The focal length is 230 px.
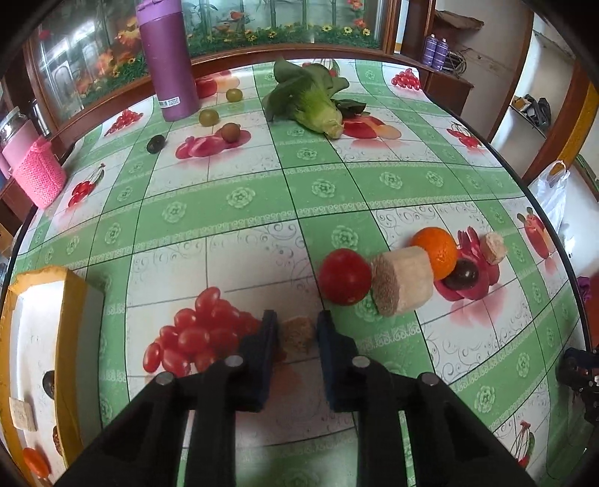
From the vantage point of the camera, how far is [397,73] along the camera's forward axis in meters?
0.322

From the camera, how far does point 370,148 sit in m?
0.217

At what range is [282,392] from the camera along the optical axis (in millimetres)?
109

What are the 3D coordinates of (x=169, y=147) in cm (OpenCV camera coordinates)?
(-15.3, -13.4, 22.4)

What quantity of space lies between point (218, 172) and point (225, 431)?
0.658 ft

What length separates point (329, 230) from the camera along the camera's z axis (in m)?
0.160

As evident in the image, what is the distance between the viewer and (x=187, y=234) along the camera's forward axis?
0.158 meters

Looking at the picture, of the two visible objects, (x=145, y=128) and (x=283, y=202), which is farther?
(x=145, y=128)

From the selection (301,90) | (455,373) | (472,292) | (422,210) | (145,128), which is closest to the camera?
(455,373)

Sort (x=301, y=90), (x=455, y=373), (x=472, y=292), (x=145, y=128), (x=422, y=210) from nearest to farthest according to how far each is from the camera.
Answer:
(x=455, y=373) → (x=472, y=292) → (x=422, y=210) → (x=301, y=90) → (x=145, y=128)

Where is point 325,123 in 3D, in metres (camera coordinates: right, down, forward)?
(0.030, -0.137, 0.203)

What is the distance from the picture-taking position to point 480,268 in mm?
147

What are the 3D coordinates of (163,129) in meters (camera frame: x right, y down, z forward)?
(-0.193, -0.186, 0.254)

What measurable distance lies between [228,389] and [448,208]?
0.723 ft

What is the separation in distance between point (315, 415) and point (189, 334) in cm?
8.6

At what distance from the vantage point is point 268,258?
0.487 ft

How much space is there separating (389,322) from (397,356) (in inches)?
0.86

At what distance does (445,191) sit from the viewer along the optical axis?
19.0 centimetres

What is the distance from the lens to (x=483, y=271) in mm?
146

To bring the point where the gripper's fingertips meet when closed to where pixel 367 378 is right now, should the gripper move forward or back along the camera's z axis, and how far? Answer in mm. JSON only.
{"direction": "back", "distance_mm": 62}

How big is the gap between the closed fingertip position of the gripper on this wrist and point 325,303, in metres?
0.020

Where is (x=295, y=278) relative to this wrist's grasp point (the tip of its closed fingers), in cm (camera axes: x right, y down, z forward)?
(0.0, -2.2, 1.1)

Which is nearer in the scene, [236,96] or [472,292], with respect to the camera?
[472,292]

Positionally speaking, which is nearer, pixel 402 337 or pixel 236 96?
pixel 402 337

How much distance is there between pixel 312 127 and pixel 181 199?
0.502 ft

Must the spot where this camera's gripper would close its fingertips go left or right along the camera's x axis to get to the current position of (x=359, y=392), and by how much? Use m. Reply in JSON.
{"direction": "right", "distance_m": 0.022}

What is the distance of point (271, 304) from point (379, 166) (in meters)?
0.165
